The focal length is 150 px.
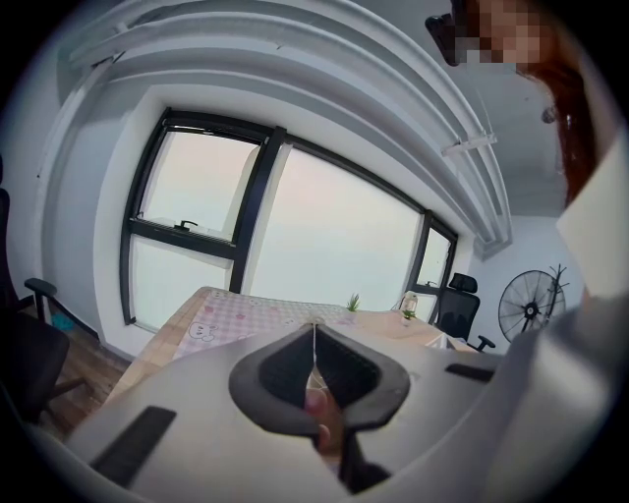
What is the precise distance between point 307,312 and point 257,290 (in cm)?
52.2

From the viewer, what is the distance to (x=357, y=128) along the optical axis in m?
0.750

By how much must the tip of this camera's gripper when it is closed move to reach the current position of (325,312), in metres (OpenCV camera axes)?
(0.053, 0.268, 0.630)

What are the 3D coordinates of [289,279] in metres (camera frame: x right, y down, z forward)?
(-0.186, 0.211, 1.098)

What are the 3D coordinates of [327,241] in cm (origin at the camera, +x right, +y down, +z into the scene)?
(10.7, -8.1, 115.3)

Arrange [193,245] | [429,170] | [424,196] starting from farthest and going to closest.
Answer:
1. [424,196]
2. [429,170]
3. [193,245]

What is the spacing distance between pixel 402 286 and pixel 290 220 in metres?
1.406

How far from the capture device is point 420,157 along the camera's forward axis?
95.1 centimetres

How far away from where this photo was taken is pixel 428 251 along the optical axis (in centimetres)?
158.2

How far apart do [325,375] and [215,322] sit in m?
0.480

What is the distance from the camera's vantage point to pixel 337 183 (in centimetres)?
111.9

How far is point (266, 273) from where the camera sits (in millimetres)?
1044

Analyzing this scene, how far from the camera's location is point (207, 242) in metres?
0.834

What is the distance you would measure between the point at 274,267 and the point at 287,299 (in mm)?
271

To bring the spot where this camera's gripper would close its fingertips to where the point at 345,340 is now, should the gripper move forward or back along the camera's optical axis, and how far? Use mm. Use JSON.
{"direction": "back", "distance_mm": 28}

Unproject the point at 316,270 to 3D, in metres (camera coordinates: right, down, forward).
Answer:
(0.022, 0.151, 1.156)

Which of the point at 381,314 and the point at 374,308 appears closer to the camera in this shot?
the point at 381,314

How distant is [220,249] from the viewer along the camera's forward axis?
0.861m

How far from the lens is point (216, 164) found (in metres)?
0.820

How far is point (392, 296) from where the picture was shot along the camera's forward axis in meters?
1.482

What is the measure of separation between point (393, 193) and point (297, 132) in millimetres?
981

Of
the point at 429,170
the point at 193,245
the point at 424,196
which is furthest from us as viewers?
the point at 424,196

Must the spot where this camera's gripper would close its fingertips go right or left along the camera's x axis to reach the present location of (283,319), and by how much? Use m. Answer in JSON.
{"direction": "left", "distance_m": 0.132}

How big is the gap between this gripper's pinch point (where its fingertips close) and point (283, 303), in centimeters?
66.6

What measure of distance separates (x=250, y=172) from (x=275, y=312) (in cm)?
87.4

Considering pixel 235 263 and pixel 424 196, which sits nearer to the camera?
pixel 235 263

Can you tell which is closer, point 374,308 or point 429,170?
point 429,170
